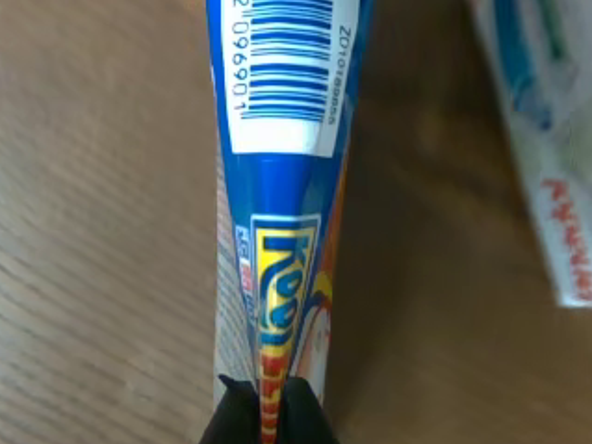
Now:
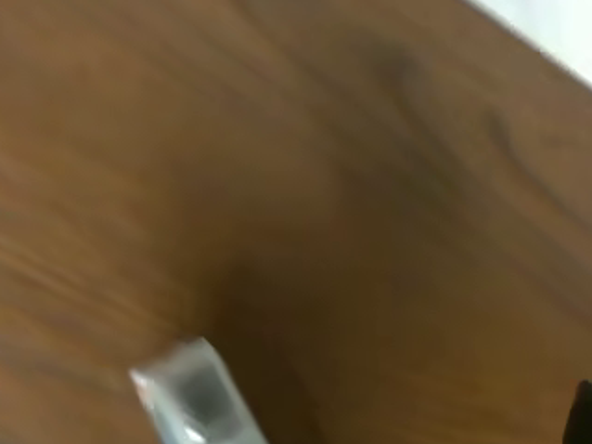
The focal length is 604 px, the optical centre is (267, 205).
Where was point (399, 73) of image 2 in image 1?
out of view
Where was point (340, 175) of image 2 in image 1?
out of view
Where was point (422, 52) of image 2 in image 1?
out of view
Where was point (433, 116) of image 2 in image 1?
out of view
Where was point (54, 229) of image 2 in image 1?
out of view
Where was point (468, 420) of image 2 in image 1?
out of view
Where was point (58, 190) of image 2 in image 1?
out of view
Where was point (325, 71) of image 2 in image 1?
out of view
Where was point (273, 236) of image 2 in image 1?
out of view
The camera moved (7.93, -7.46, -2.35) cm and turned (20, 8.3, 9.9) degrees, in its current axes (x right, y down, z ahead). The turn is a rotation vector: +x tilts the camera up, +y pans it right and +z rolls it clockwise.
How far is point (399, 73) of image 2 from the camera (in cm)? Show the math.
Same point in image 1: out of view, so can't triangulate
Depth ≈ 33.5 cm
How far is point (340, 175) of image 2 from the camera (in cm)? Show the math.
Same point in image 1: out of view, so can't triangulate
Depth ≈ 30.2 cm
